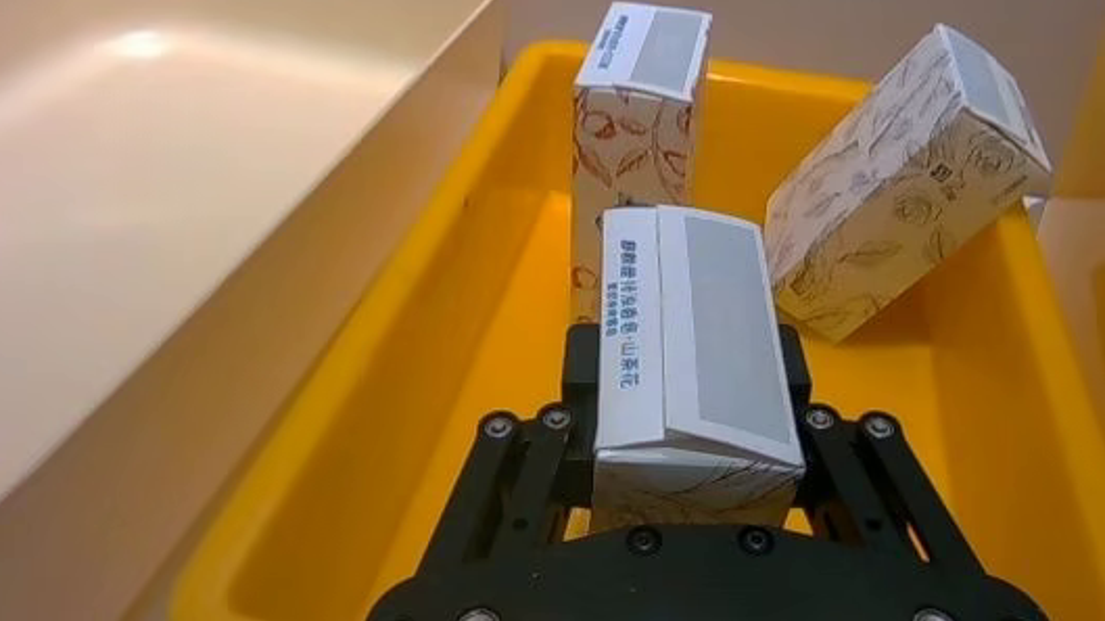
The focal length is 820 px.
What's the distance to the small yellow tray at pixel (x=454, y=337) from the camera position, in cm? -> 25.0
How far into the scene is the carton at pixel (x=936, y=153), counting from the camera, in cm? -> 24.2
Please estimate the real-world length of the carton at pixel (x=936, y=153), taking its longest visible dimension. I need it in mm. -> 106
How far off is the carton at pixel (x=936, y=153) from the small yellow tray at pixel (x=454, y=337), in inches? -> 6.1
